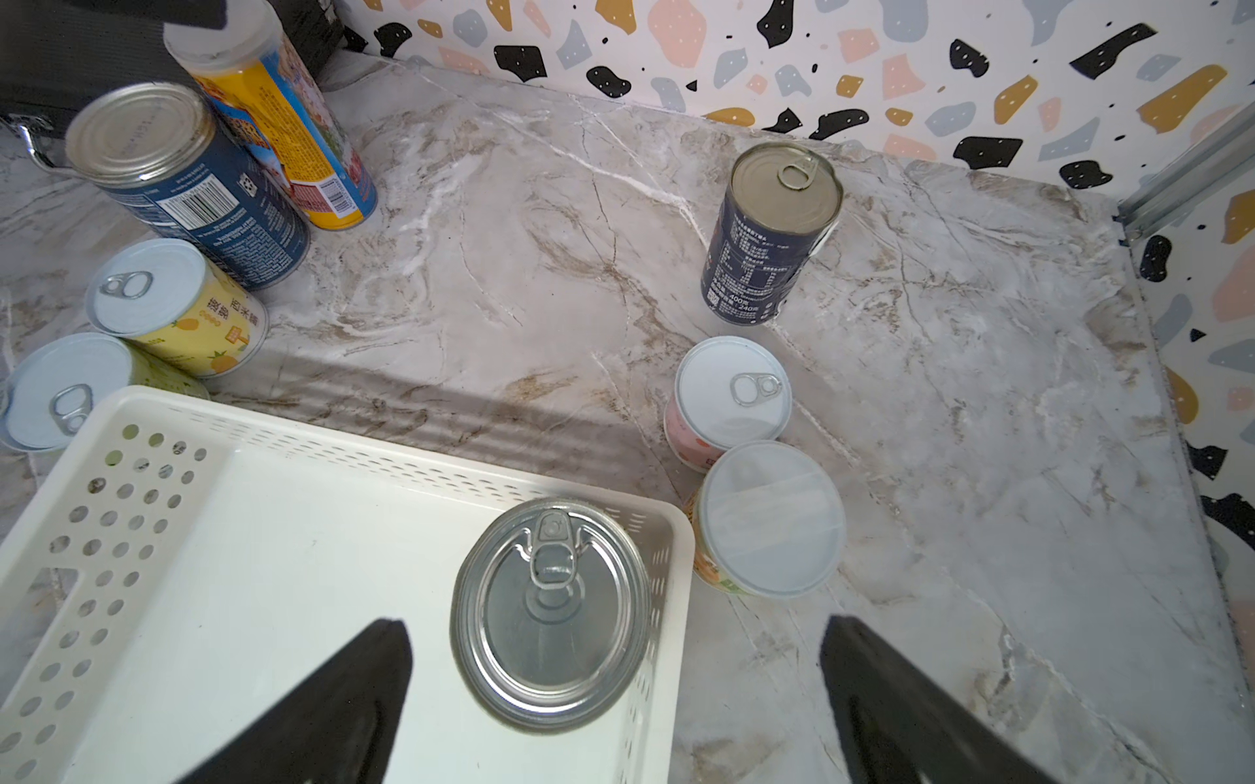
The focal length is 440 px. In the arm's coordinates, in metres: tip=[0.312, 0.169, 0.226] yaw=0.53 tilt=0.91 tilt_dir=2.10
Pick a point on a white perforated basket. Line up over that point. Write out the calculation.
White perforated basket: pixel (204, 576)
Spot straight below the gripper: (622, 629)
Gap right in the image: about -0.273 m
Gap up in the image: about 0.025 m
Image right, in the arm's axes = (cos(yaw), sin(yaw)) = (cos(0.53), sin(0.53)) = (0.863, 0.506)
Image up, in the arm's axes = (-sin(yaw), cos(yaw)) = (-0.506, 0.863)
Move = gap right * image right + gap up * image up = -0.273 * (0.863, 0.506) + 0.025 * (-0.506, 0.863) = (-0.248, -0.117) m
Goal = tip + move = (0.312, 0.169) + (-0.248, -0.117) = (0.064, 0.052) m
Length of the move = sqrt((-0.248)^2 + (-0.117)^2) = 0.274 m
Lined up already (within 0.02 m)? 0.274 >= 0.02, so no
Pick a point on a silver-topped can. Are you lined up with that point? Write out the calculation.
Silver-topped can: pixel (550, 612)
Spot straight below the gripper: (622, 629)
Gap right in the image: about -0.031 m
Gap up in the image: about 0.006 m
Image right, in the arm's axes = (cos(yaw), sin(yaw)) = (cos(0.53), sin(0.53)) = (0.863, 0.506)
Image up, in the arm's axes = (-sin(yaw), cos(yaw)) = (-0.506, 0.863)
Move = gap right * image right + gap up * image up = -0.031 * (0.863, 0.506) + 0.006 * (-0.506, 0.863) = (-0.030, -0.011) m
Goal = tip + move = (0.312, 0.169) + (-0.030, -0.011) = (0.282, 0.158) m
Length of the move = sqrt((-0.030)^2 + (-0.011)^2) = 0.032 m
Lined up (within 0.02 m)? 0.032 >= 0.02, so no
